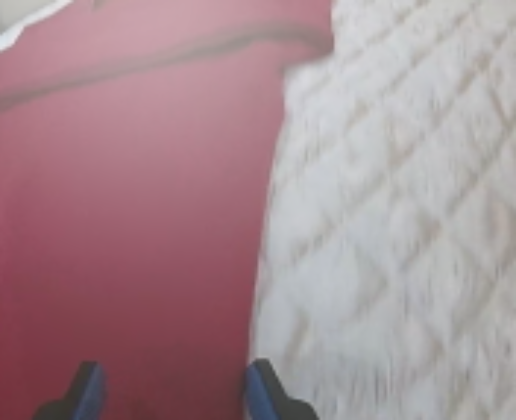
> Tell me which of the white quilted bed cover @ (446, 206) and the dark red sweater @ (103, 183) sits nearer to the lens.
white quilted bed cover
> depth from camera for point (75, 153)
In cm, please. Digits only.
21.7
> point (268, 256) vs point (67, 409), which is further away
point (268, 256)
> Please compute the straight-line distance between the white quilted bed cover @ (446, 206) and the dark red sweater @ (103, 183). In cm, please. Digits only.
17.4
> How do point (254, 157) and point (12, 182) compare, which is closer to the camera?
point (254, 157)
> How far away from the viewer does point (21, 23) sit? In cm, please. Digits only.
50.2
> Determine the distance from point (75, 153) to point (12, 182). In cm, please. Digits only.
5.9
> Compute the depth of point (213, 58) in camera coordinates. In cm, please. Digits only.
22.7
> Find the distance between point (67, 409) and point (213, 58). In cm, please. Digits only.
21.5
